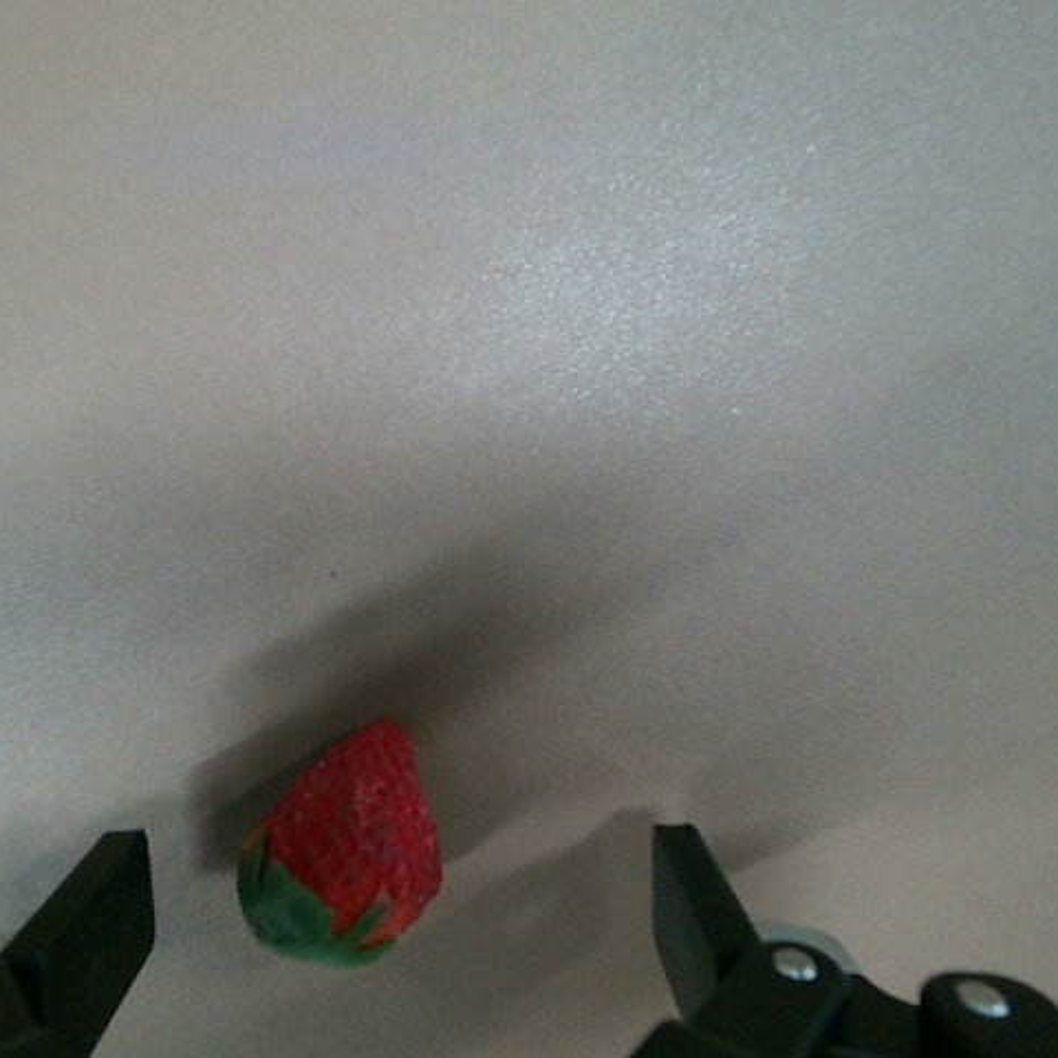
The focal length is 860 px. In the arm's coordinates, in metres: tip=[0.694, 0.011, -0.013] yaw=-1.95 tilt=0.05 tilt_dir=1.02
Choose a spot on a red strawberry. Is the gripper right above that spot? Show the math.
Red strawberry: pixel (338, 869)
Going straight down, the gripper lands at: (403, 842)
Error right in the picture ~ -0.007 m
Error up in the picture ~ 0.011 m (measured parallel to the ground, though from here the point appears below the landing spot)
Picture right, in the arm's axes = (cos(yaw), sin(yaw)) = (cos(-1.95), sin(-1.95)) = (-0.370, -0.929)
Picture up, in the arm's axes = (-sin(yaw), cos(yaw)) = (0.929, -0.370)
Move = error right * picture right + error up * picture up = -0.007 * (-0.370, -0.929) + 0.011 * (0.929, -0.370) = (0.013, 0.002) m
New position = tip + move = (0.694, 0.011) + (0.013, 0.002) = (0.707, 0.013) m
Length of the move = sqrt(0.013**2 + 0.002**2) = 0.013 m
Lined up (within 0.02 m)? 0.013 < 0.02, so yes
